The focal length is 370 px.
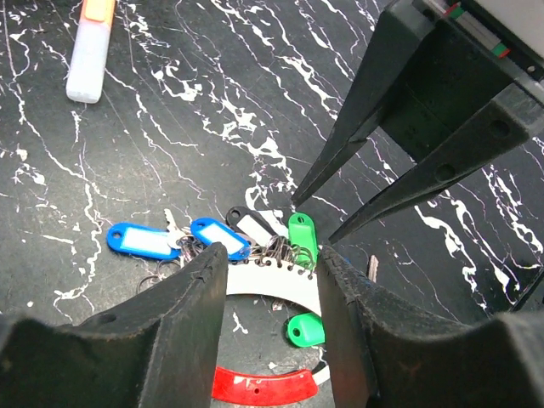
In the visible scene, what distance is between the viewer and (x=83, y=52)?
11.19 inches

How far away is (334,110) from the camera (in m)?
0.372

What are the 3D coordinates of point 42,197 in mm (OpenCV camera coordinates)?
(-149, -4, 238)

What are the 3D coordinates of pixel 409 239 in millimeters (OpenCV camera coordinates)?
(125, 32, 333)

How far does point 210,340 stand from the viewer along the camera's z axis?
0.366 feet

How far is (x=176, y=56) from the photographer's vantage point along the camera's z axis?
0.330 meters

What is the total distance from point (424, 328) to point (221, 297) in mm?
83

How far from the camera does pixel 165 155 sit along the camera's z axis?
28.3cm

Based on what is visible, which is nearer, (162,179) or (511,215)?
(162,179)

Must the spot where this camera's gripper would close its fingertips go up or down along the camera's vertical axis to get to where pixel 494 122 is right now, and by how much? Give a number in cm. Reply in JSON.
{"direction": "up", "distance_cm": 5.2}

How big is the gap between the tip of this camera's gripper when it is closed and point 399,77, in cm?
10.0

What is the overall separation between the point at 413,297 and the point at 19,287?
28.4 cm

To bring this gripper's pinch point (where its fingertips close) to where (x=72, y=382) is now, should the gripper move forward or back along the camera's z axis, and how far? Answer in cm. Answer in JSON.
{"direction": "back", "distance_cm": 10.6}

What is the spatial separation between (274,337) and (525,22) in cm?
21.8

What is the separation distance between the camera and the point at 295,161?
1.067 feet

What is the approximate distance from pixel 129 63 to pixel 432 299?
32.6 cm

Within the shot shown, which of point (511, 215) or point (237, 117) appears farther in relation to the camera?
point (511, 215)

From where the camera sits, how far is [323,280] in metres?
0.123

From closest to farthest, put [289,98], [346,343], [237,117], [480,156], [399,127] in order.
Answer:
[346,343] < [480,156] < [399,127] < [237,117] < [289,98]

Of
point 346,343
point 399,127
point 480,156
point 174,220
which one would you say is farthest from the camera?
point 174,220

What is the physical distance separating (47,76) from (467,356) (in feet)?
1.069

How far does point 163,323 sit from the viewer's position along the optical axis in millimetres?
70

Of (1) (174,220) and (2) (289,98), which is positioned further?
(2) (289,98)

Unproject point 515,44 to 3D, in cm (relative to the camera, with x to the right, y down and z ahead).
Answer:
(9.7, -6.3, 14.4)

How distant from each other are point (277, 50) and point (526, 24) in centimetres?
27.5

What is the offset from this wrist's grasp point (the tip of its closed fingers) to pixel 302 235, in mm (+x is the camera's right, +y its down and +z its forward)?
(24, 5, 141)

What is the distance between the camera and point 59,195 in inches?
9.56
